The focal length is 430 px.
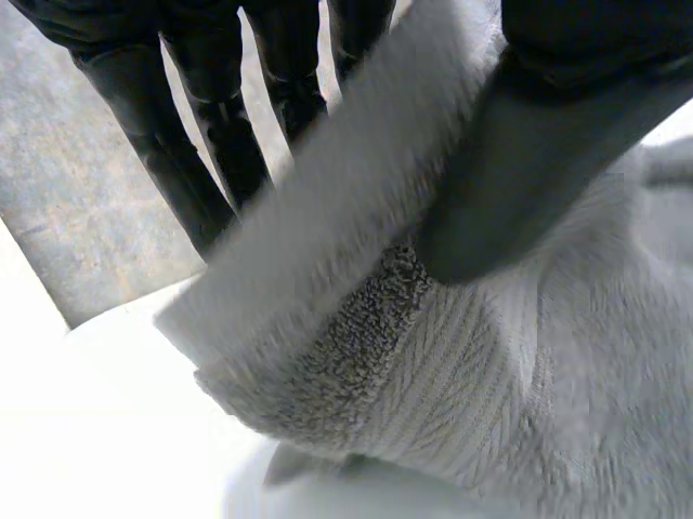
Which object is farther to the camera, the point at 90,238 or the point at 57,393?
the point at 90,238

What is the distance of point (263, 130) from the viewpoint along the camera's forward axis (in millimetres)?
587

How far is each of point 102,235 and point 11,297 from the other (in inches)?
5.08

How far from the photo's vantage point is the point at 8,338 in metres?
0.456

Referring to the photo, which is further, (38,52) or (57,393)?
(38,52)

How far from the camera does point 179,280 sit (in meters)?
0.612

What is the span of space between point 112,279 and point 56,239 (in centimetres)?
8.5

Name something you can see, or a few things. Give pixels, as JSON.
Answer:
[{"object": "towel", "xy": [466, 369]}]

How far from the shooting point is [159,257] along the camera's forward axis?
0.597 m

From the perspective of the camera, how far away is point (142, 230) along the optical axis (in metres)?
0.583

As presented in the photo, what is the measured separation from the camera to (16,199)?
53.9 centimetres

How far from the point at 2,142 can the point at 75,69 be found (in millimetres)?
127

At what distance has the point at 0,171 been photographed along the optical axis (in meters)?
0.527

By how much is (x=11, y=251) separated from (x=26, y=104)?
0.182 meters

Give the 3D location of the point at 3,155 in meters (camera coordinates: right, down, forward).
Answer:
(-0.427, -0.134, 0.523)

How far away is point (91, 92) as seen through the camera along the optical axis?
52.7 centimetres

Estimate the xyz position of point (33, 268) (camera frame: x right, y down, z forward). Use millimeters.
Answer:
(-417, 7, 559)
